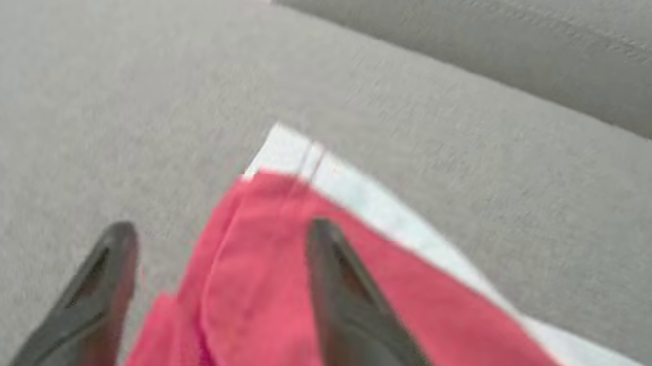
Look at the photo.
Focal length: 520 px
At what distance from the camera does pixel (630, 353) appear?
Answer:
roughly 22.6 cm
Give the depth of pixel (185, 138) relative to the camera.
Answer:
roughly 29.2 cm
What's the range from the camera to pixel (513, 155)?
Answer:
roughly 29.6 cm
